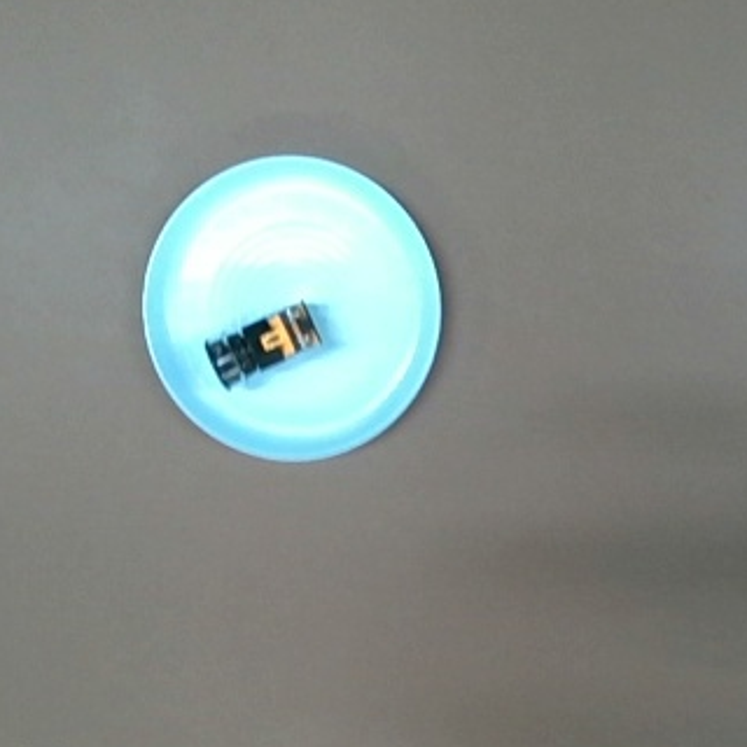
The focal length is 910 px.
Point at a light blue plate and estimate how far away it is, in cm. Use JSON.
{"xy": [341, 246], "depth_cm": 55.9}
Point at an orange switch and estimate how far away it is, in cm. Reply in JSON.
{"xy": [269, 344], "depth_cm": 54.2}
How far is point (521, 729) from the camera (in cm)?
61.8
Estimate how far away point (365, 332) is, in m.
0.569
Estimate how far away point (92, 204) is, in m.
0.571
